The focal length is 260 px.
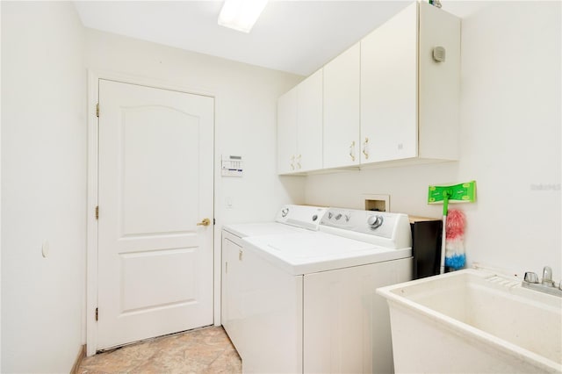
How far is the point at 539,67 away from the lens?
1.12 metres

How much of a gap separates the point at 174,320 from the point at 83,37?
7.56 feet

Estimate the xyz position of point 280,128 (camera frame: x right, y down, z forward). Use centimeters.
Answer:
(0, -57, 258)

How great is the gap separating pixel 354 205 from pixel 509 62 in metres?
1.25

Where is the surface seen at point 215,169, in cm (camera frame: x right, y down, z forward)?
(-59, -16, 237)

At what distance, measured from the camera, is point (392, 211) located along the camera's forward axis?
70.5 inches

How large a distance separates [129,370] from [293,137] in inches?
83.0

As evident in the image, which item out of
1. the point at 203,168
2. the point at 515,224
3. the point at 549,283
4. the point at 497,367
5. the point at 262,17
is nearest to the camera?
the point at 497,367

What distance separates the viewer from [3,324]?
0.89 metres

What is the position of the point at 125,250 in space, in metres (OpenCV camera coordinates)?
(-1.22, 0.50, 2.06)

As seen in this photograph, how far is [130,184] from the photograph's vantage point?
2.08 metres

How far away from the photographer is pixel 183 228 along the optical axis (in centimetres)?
224

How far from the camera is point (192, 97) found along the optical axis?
2.29m

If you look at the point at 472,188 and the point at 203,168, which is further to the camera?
the point at 203,168

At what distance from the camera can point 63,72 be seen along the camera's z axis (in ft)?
5.01

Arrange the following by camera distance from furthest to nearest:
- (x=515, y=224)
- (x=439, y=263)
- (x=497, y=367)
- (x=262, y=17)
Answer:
(x=262, y=17) → (x=439, y=263) → (x=515, y=224) → (x=497, y=367)

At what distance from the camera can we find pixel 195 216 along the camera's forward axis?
7.50 ft

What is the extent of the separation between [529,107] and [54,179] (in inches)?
91.4

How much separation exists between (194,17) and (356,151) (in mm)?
1466

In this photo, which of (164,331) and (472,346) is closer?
(472,346)

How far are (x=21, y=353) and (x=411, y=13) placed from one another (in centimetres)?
223

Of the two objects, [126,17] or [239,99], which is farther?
[239,99]

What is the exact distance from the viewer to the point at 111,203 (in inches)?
79.7
